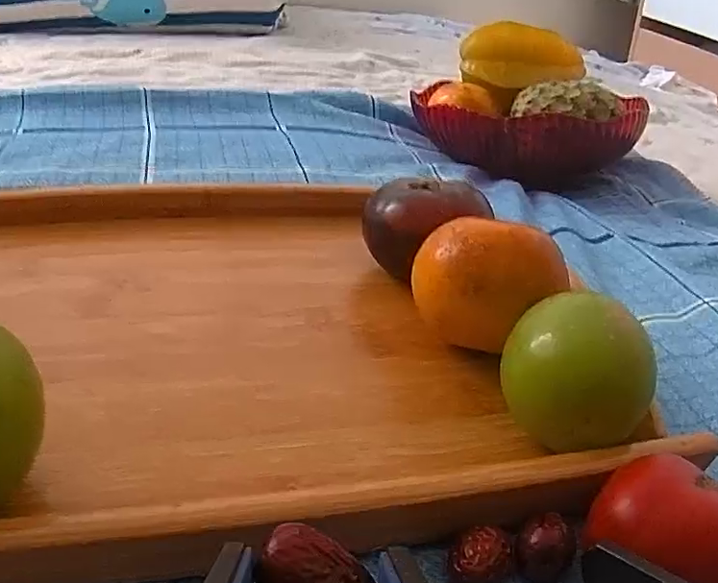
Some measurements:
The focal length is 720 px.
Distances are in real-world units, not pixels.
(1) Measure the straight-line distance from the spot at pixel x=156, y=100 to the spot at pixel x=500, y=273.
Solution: 41.9 centimeters.
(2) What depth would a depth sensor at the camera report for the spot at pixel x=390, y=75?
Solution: 91.4 centimeters.
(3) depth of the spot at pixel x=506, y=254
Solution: 28.1 centimeters.
